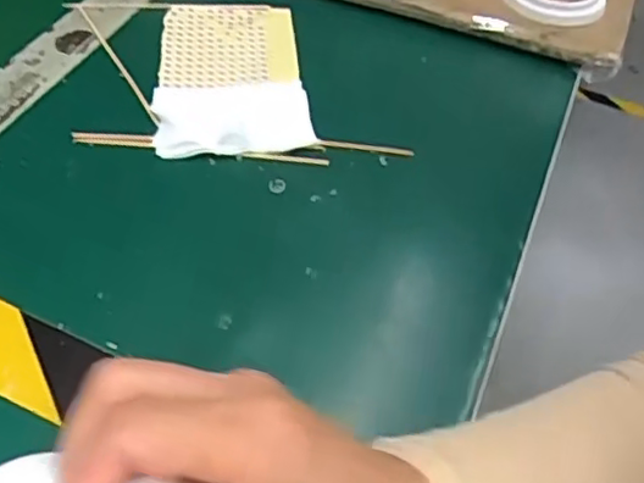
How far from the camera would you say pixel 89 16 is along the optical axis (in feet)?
1.70

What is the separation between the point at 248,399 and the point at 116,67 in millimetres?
330

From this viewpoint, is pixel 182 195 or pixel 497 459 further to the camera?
pixel 182 195

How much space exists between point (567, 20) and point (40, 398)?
0.42m

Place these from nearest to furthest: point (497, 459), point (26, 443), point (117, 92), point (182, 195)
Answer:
point (497, 459) < point (26, 443) < point (182, 195) < point (117, 92)

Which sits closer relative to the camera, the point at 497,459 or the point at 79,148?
the point at 497,459

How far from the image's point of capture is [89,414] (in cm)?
21.1

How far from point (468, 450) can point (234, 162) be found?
0.734 ft

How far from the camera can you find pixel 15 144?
418 mm

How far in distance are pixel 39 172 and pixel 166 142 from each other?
7.3 cm

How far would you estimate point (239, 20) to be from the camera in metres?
0.52

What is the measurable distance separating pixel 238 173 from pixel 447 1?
0.24 meters

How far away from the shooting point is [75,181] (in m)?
0.41

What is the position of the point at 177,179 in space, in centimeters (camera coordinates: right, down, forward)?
(-8.2, -3.5, 41.5)

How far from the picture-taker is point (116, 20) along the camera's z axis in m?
0.52

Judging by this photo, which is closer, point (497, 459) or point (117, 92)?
point (497, 459)

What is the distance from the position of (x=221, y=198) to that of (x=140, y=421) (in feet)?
0.74

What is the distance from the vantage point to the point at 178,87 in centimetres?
46.3

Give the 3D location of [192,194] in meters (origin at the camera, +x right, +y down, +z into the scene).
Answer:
(-0.073, -0.026, 0.410)

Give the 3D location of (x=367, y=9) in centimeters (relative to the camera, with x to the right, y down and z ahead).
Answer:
(3.4, -17.4, 54.8)

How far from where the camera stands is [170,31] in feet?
1.64

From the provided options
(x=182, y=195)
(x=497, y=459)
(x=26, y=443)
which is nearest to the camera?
(x=497, y=459)

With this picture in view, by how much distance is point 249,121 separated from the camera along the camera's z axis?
0.43 m
